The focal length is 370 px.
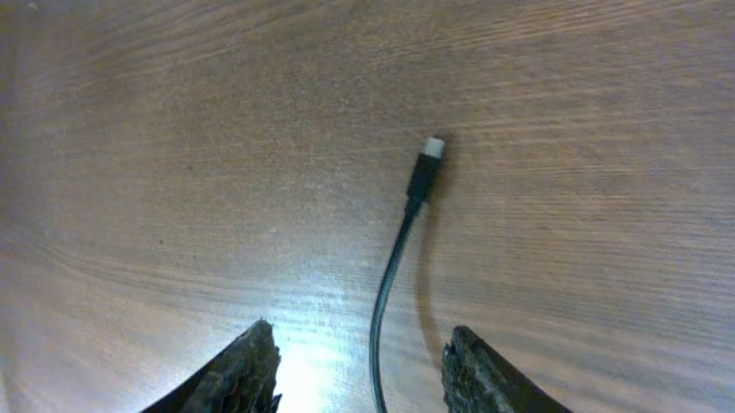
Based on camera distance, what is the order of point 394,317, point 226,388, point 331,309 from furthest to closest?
point 331,309 → point 394,317 → point 226,388

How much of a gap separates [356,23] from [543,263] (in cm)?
13.3

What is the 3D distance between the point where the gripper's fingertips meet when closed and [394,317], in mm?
88

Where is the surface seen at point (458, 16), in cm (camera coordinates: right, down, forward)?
(3.8, -7.5, 14.8)

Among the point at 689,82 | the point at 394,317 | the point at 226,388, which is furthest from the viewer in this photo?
the point at 394,317

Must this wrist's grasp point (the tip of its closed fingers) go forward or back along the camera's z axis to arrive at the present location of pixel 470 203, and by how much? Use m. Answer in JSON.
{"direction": "forward", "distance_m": 0.059}

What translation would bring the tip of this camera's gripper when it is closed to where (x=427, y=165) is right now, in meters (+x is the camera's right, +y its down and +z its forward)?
(0.026, -0.051, 0.058)

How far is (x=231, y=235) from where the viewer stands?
0.241 m

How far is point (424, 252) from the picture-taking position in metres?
0.167

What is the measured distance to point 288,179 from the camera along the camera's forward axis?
208 millimetres

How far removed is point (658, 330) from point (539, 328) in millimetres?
37

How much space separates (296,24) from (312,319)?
0.522 feet

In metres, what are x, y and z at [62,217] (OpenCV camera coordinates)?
(-0.321, 0.013, 0.393)

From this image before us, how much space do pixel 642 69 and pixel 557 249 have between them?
2.58 inches

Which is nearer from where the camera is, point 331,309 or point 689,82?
point 689,82

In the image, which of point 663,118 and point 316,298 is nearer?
point 663,118

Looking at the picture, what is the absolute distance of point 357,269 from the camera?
188mm

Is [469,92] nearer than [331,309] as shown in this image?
Yes

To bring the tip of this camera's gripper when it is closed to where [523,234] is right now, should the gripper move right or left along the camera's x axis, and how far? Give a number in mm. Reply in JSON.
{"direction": "right", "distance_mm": 62}

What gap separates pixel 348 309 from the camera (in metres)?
0.194

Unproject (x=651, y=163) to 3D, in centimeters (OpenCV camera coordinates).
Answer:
(9.3, -1.4, 12.0)

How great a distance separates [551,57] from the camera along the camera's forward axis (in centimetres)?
13.2

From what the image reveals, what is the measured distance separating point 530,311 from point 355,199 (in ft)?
0.299

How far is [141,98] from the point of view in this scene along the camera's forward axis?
0.281m

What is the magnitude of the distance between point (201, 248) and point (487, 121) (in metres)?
0.209

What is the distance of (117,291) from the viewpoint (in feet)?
1.118

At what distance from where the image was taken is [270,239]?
0.726 feet
